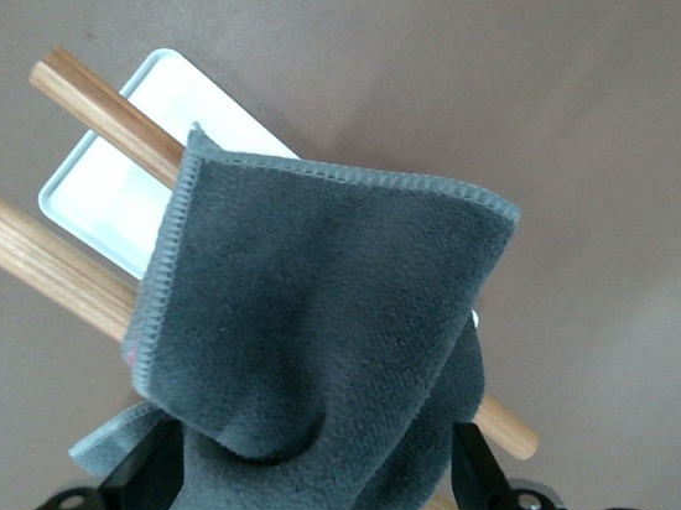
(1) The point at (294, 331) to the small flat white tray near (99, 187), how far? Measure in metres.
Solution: Straight line: 0.161 m.
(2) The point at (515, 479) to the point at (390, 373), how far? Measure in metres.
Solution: Straight line: 0.270 m.
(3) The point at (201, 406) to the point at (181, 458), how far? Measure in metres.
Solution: Straight line: 0.022 m.
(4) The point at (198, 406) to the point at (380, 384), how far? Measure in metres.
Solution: Straight line: 0.055 m.
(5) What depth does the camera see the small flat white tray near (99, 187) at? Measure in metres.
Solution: 0.252 m, roughly.
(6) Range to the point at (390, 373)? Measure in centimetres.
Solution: Estimated at 14.8 cm.
